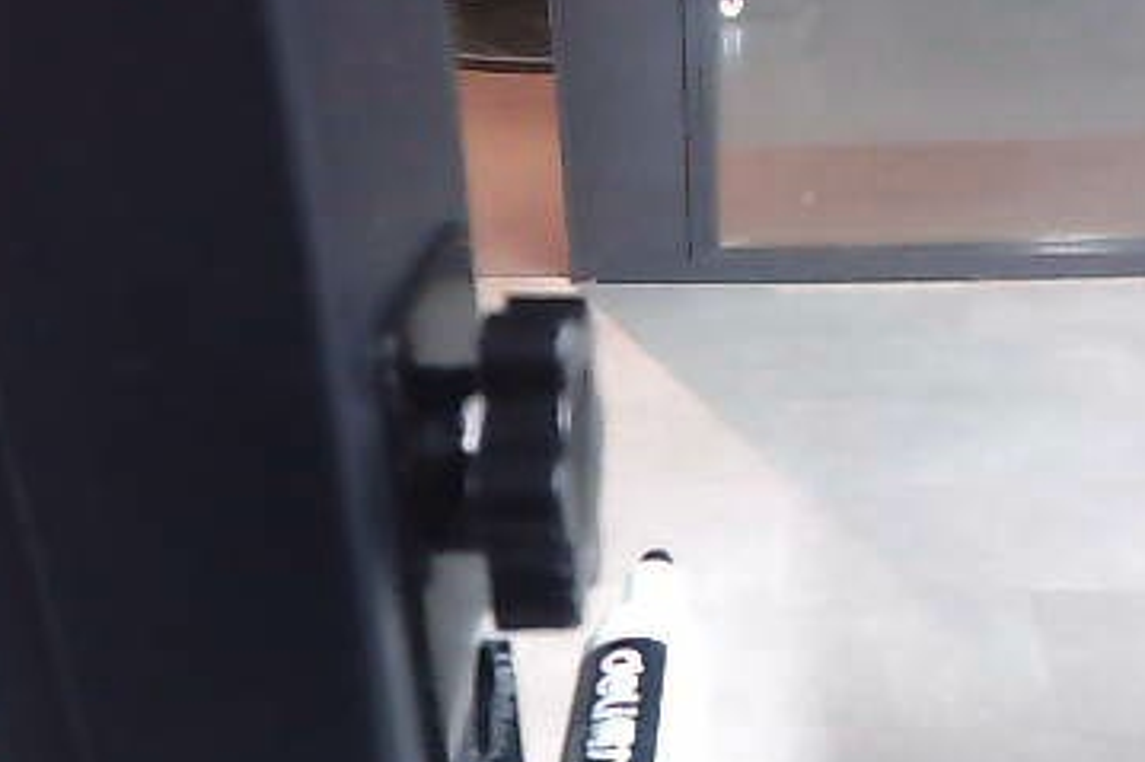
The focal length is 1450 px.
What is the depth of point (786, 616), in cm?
167.6
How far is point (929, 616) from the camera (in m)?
1.666
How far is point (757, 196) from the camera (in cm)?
254.4
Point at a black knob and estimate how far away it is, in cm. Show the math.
Location: (534, 470)
Opposite edges: (528, 627), (538, 299)
Size in the image = √((538 - 528)² + (627 - 299)²) = 328 px
Actual size ≈ 2.1 cm
Depth = focal length · actual size / size in the image = 1450 · 2.1 / 328 = 9.3 cm
